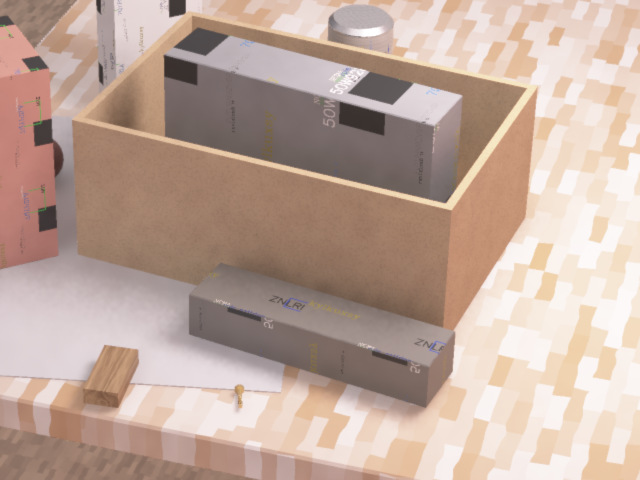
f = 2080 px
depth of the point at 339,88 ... 5.0ft.
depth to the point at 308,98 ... 5.0ft.
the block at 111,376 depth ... 4.8ft.
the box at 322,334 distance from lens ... 4.8ft.
